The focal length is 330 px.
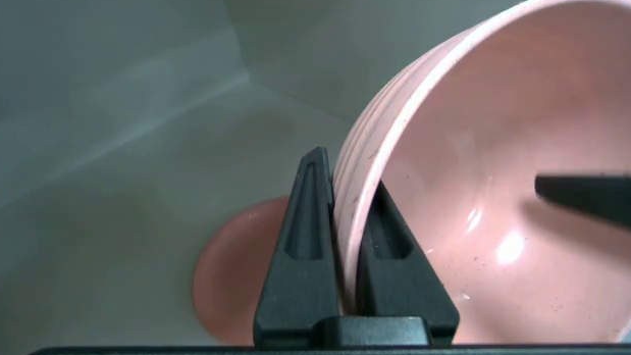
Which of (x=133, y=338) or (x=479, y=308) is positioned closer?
(x=479, y=308)

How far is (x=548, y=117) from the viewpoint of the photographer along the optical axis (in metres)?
0.16

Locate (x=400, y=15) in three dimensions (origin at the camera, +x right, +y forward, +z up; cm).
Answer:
(8.8, 34.7, 16.8)

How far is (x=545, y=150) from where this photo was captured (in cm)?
16.4

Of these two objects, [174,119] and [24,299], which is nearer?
[24,299]

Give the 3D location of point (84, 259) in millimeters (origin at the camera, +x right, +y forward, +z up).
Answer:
(-270, 381, -96)

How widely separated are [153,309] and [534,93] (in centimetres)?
34.5

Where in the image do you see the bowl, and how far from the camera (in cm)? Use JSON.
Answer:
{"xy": [496, 197], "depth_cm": 17.8}

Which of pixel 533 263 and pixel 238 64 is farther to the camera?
pixel 238 64

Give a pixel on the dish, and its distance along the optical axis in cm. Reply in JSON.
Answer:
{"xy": [231, 289], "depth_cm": 31.5}

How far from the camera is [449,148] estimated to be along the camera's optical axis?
0.17m

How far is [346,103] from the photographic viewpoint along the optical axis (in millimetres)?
478

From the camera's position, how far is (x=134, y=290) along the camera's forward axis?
337 mm

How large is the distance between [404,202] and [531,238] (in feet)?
0.24

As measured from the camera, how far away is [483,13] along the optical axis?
0.29 meters

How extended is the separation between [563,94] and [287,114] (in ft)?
1.43

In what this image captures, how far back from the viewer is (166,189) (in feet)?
1.52

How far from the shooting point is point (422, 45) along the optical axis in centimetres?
34.7

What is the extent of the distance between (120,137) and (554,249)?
0.60 meters
